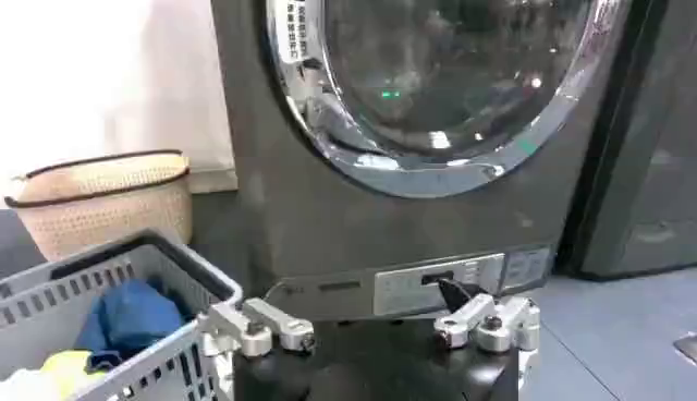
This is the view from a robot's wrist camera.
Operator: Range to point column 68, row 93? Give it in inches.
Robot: ~51.6 inches
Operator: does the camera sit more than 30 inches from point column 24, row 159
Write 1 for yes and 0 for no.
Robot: 1
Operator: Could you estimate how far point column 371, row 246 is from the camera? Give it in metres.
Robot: ~0.651 metres
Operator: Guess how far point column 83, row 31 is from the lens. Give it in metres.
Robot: ~1.247 metres
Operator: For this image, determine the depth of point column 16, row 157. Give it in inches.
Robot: ~53.4 inches
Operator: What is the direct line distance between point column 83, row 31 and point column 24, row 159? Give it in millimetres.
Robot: ~548 millimetres
